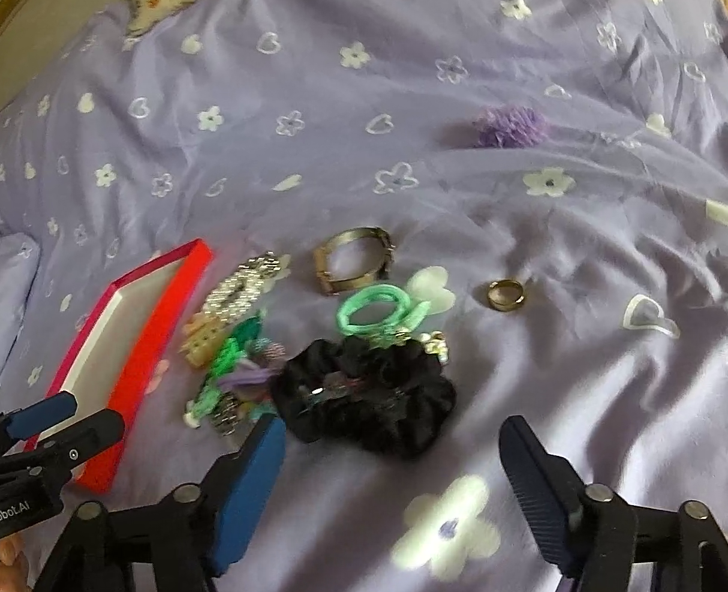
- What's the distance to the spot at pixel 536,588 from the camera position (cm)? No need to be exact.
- 9 cm or so.
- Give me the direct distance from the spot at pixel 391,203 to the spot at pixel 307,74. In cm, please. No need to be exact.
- Around 32 cm.
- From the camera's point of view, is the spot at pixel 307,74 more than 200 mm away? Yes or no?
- yes
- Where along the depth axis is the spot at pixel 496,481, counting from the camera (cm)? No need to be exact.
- Around 13 cm.
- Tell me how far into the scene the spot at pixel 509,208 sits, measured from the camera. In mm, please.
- Close to 294 mm.
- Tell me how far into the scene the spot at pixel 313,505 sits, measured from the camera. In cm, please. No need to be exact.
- Estimated at 15 cm.
